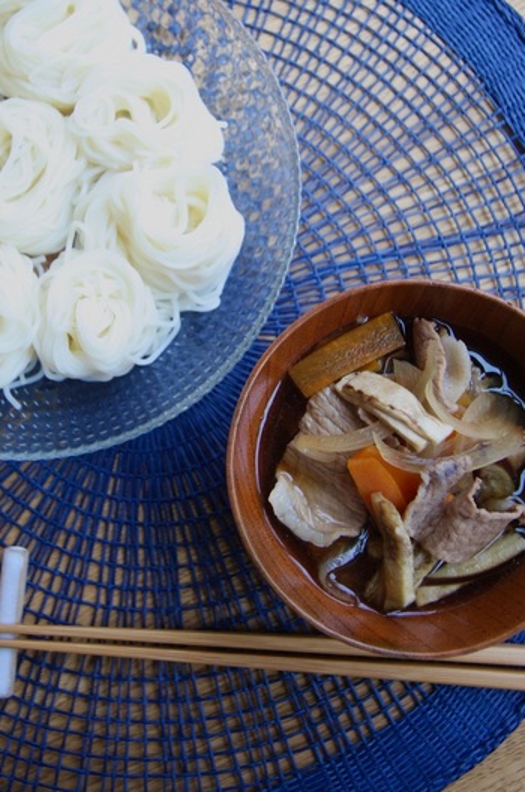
Grasp planning: width of the white noodle @ (x=168, y=228)? Approx. 5.4 centimeters.
How wide is the pork slice @ (x=317, y=500) from the gripper's point of view? Approx. 2.8 centimeters.
Compute the norm of the vector from the sliced onion @ (x=341, y=440) to the white noodle @ (x=168, y=228). Approx. 9.5 centimeters.
Tell me how far it is between the mushroom slice @ (x=393, y=555) and the pork slice @ (x=317, y=500). Approx. 3.3 centimeters.
Length of the mushroom slice @ (x=393, y=555) (longest side)? Approx. 3.8 centimeters.
the depth at the mushroom slice @ (x=393, y=555)? Approx. 40.1 centimeters.
